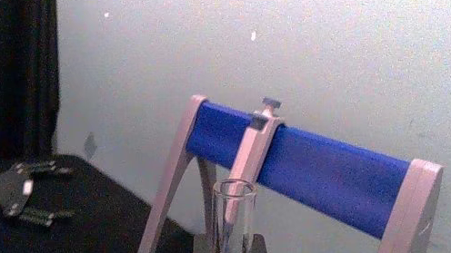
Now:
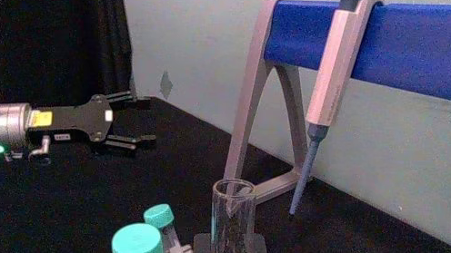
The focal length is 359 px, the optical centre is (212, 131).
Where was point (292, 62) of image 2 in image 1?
[210, 158]
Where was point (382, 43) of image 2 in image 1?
[282, 157]
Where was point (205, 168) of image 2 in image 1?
[120, 241]
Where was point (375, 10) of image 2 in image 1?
[279, 130]
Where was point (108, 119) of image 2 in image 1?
[27, 191]
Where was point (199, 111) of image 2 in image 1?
[121, 178]
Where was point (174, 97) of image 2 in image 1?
[97, 159]
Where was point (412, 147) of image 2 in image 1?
[307, 238]
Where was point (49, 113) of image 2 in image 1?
out of view
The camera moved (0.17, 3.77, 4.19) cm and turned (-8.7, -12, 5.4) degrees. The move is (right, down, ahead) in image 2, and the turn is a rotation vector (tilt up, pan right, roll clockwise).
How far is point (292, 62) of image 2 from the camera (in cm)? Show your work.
In image 1: (210, 158)
Lens distortion: small
With the camera's turn undone = (210, 158) rotated by (8.7, 12, -5.4) degrees = (286, 100)
Disparity in y = 100 - 62 = 38 px
Pixels from centre = 100 - 131 = -31 px
Depth = (focal length · move down - pixels from centre · move ahead) / disparity = (359 · 3.77 - (-31) · 4.19) / 38 = (1353.43 - (-129.89)) / 38 = 1483.32 / 38 = 39.0 cm
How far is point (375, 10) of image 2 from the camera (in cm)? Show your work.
In image 1: (279, 130)
Lens distortion: small
With the camera's turn undone = (279, 130) rotated by (8.7, 12, -5.4) degrees = (360, 62)
Disparity in y = 62 - 10 = 52 px
Pixels from centre = 62 - 131 = -69 px
Depth = (focal length · move down - pixels from centre · move ahead) / disparity = (359 · 3.77 - (-69) · 4.19) / 52 = (1353.43 - (-289.11)) / 52 = 1642.54 / 52 = 31.6 cm
